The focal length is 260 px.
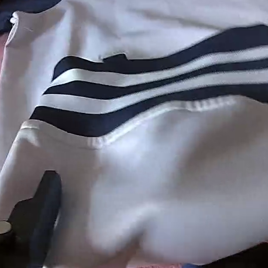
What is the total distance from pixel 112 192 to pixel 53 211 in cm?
2.3

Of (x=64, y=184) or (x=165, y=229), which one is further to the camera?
(x=64, y=184)

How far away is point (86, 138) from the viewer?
120 mm

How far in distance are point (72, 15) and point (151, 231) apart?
0.776 feet

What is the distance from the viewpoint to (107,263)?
86 mm

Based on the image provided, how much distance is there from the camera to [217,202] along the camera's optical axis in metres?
0.077

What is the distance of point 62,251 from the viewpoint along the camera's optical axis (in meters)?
0.087

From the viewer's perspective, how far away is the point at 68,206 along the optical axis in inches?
3.92

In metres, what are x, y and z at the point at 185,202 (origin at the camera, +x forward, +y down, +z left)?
(0.080, 0.022, -0.016)

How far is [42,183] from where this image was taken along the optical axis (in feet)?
0.324

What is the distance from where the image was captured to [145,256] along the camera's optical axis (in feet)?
0.277

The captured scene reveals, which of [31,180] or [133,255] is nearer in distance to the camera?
[133,255]

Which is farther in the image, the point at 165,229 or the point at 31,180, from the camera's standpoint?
the point at 31,180

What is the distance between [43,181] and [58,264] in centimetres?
3.3

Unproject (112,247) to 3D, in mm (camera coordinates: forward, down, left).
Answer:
(85, 39, 7)

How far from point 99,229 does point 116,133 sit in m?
0.045

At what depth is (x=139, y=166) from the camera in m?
0.099
